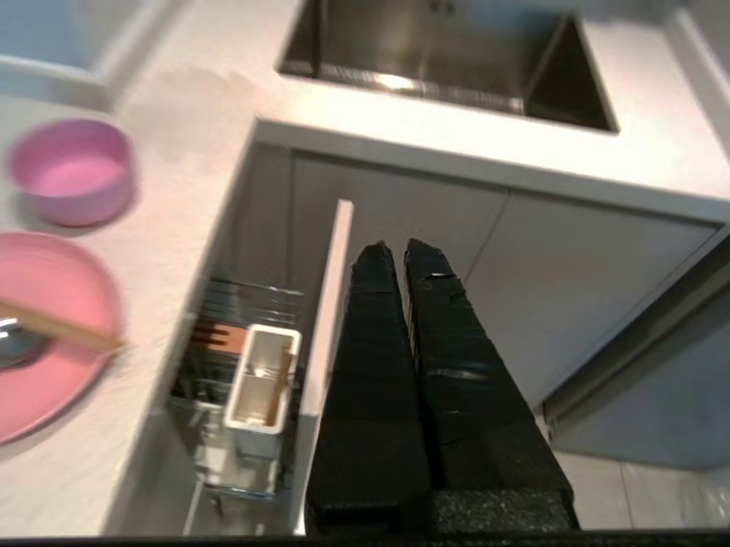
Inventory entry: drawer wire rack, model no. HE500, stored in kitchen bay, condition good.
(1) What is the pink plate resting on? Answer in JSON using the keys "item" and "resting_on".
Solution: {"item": "pink plate", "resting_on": "white countertop"}
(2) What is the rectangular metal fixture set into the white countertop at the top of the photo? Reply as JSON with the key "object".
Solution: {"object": "sink"}
(3) From where the camera sits, does the plate at column 39, row 396 lie nearer than pixel column 469, row 229?
Solution: yes
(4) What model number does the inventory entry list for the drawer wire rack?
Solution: The drawer wire rack is listed as model number HE500.
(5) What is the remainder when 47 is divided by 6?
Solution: The remainder is 5
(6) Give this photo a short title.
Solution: Robot gripper by an open kitchen drawer
